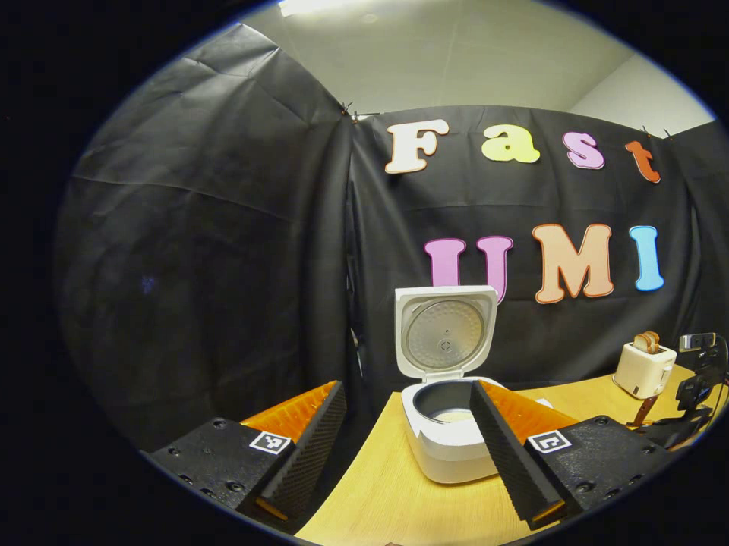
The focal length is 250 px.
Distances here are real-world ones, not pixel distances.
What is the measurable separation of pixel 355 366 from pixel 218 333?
0.62 meters

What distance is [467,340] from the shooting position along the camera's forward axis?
1.626 feet

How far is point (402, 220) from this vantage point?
913 mm

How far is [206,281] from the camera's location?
1.188 ft

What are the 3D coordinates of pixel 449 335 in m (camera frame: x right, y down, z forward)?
(0.183, 0.158, 0.494)

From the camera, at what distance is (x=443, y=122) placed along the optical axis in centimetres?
84.2

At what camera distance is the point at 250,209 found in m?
0.47

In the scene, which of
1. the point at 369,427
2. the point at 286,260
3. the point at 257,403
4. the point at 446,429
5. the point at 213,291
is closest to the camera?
the point at 446,429

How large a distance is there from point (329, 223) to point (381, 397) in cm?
79.4

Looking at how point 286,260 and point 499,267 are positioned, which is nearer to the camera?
point 286,260

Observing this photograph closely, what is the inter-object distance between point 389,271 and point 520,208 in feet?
1.83

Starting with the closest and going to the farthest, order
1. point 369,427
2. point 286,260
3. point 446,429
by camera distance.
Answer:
point 446,429
point 286,260
point 369,427

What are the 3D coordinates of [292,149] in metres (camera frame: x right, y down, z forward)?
(-0.222, -0.398, 0.593)

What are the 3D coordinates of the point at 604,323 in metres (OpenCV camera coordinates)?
(0.868, 0.216, 0.547)

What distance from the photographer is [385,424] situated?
53.7cm

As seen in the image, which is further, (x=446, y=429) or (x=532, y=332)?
(x=532, y=332)

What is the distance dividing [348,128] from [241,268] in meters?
0.93

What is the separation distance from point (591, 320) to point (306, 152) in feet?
3.92

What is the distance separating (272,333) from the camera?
0.53 meters

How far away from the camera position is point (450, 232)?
83.2 centimetres

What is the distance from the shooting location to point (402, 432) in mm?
482

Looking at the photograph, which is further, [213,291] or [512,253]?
[512,253]

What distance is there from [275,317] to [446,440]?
46.8 centimetres
